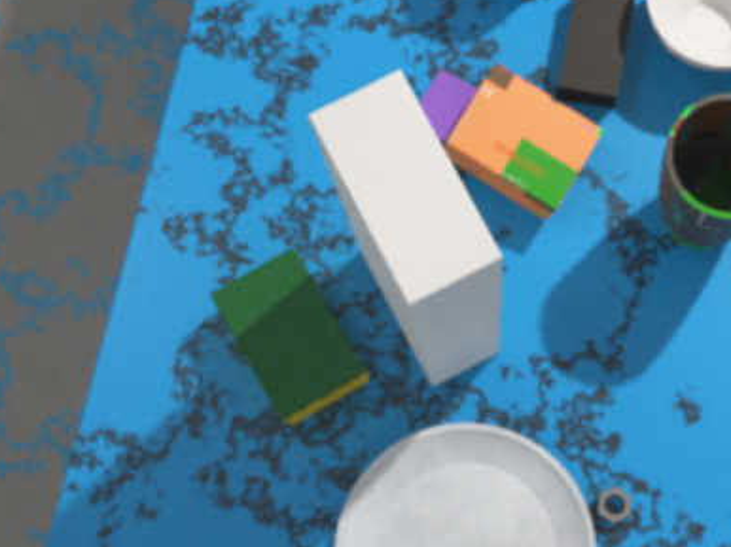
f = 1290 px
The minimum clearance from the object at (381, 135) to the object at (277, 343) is 3 centimeters.
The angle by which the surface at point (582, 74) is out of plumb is 90 deg.
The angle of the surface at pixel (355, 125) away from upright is 90 deg.
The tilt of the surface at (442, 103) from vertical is 90 deg.
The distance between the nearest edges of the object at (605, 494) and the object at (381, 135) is 11 centimeters.
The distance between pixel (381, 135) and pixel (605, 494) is 30 centimeters.
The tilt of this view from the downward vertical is 15 deg.
